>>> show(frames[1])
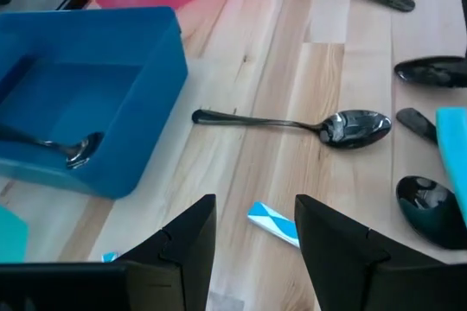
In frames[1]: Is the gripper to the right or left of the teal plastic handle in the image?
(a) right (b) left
(b)
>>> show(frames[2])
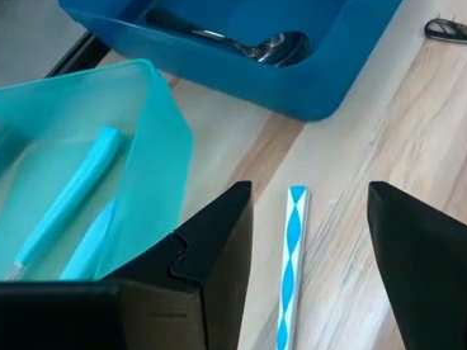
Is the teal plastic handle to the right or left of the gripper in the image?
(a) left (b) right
(a)
